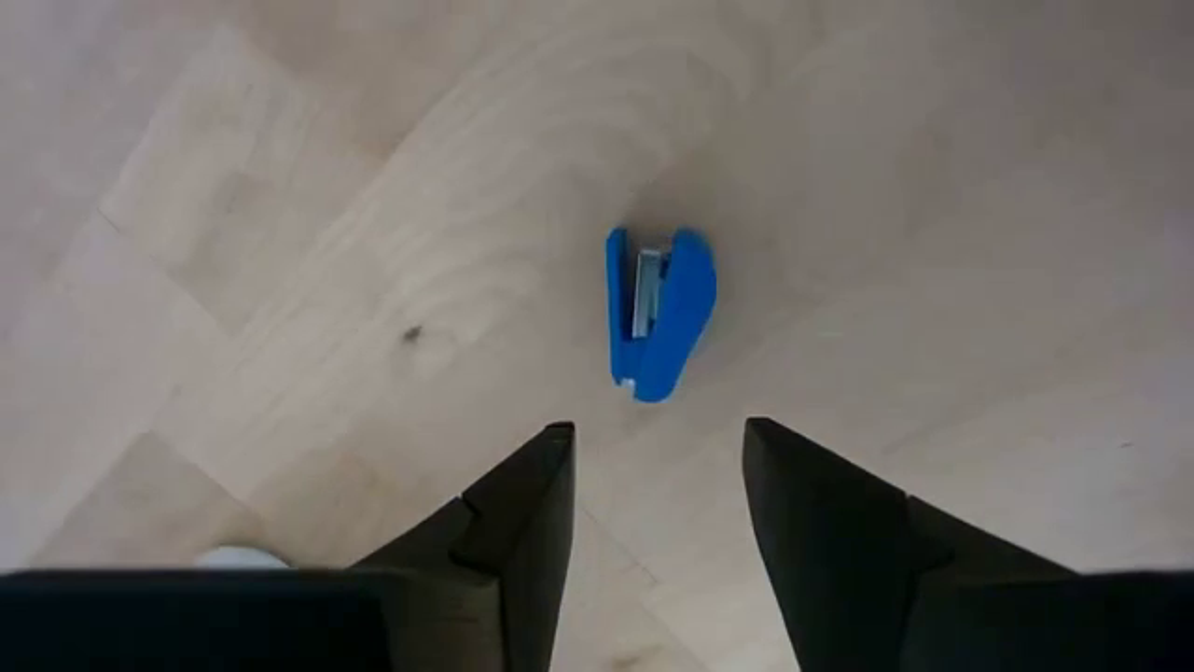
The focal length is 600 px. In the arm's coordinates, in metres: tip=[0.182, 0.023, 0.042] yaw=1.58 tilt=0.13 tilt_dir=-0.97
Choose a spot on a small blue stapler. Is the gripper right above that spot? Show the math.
Small blue stapler: pixel (661, 290)
Spot straight below the gripper: (663, 364)
Error right in the picture ≈ -0.002 m
Error up in the picture ≈ 0.017 m
Picture right, in the arm's axes = (cos(yaw), sin(yaw)) = (cos(1.58), sin(1.58)) = (-0.009, 1.000)
Picture up, in the arm's axes = (-sin(yaw), cos(yaw)) = (-1.000, -0.009)
Move = error right * picture right + error up * picture up = -0.002 * (-0.009, 1.000) + 0.017 * (-1.000, -0.009) = (-0.017, -0.002) m
Target = tip + move = (0.182, 0.023) + (-0.017, -0.002) = (0.165, 0.021) m
Length of the move = sqrt((-0.017)^2 + (-0.002)^2) = 0.017 m
Lined up (within 0.02 m)? 0.017 < 0.02, so yes
